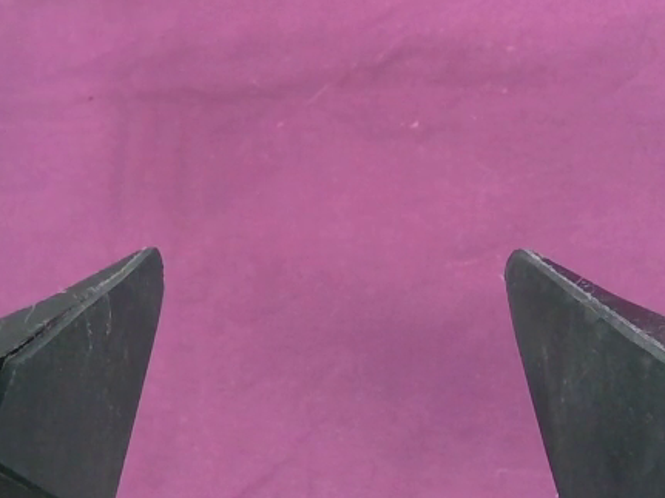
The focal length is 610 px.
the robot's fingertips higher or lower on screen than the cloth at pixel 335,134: lower
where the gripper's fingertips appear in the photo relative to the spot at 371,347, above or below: above
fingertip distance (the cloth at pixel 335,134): 6.7 in
